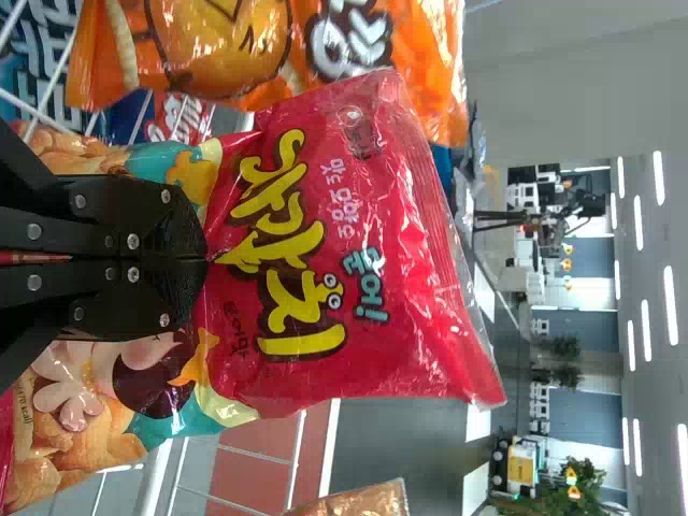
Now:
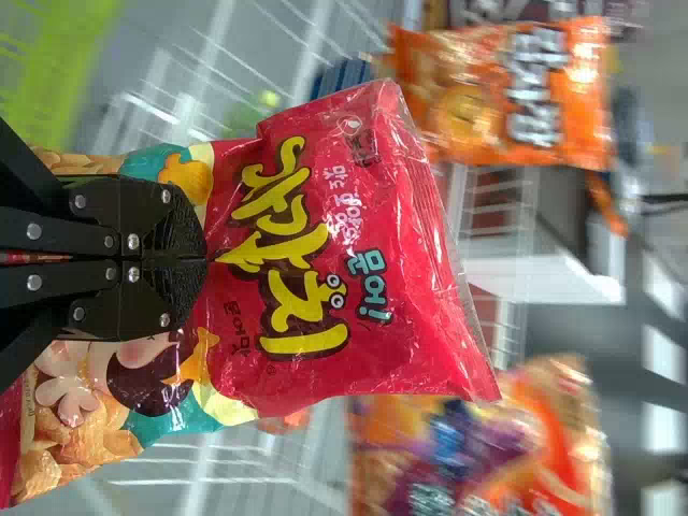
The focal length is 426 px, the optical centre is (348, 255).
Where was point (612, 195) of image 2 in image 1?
[452, 206]
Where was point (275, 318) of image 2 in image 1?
moved
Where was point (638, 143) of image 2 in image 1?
[476, 158]
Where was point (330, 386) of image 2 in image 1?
moved
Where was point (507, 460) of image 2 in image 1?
out of view
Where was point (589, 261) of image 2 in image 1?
hidden
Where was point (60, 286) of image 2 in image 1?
on the gripper
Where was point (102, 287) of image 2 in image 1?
on the gripper
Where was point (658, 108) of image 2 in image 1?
[492, 129]
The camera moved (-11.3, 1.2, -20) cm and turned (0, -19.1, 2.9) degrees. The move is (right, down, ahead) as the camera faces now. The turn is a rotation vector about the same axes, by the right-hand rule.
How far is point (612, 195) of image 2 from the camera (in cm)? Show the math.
Same point in image 1: (452, 206)
Lens distortion: small
With the camera's turn undone = (452, 206) rotated by (0, 19.1, -2.9) degrees = (619, 188)
Shift in x = 619 - 612 = 7 px, too small to triangulate
Estimated depth ≈ 135.8 cm
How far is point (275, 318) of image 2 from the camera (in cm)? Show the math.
Same point in image 1: it moved, so can't triangulate
Estimated depth ≈ 17.6 cm
